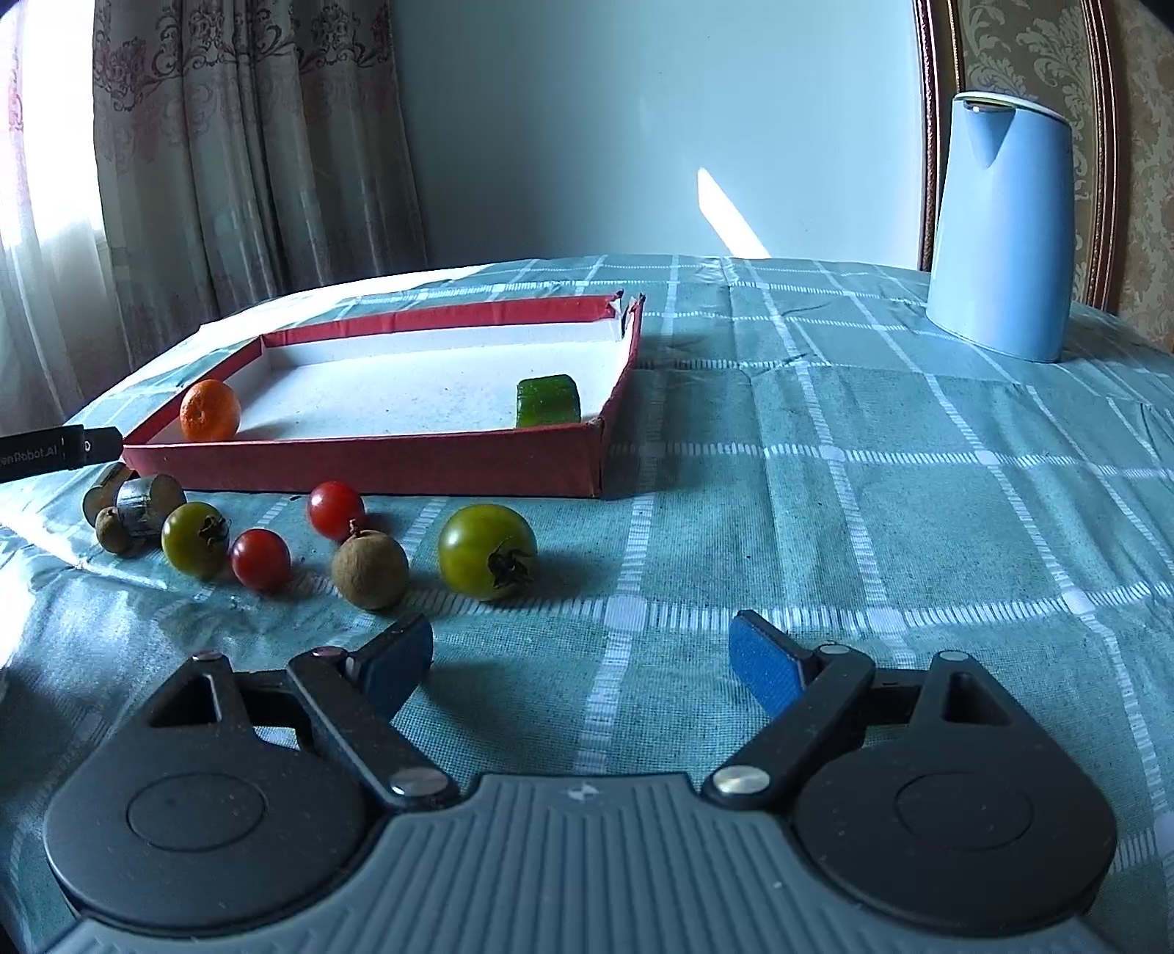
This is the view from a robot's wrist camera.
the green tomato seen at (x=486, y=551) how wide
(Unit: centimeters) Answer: approx. 3.4 centimeters
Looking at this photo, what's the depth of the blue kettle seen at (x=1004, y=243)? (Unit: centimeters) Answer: approx. 31.5 centimeters
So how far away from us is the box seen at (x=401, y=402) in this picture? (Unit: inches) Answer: approx. 13.0 inches
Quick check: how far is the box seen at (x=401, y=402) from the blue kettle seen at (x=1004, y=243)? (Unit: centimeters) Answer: approx. 48.3 centimeters
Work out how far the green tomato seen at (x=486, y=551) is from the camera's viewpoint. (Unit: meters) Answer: approx. 0.175 meters
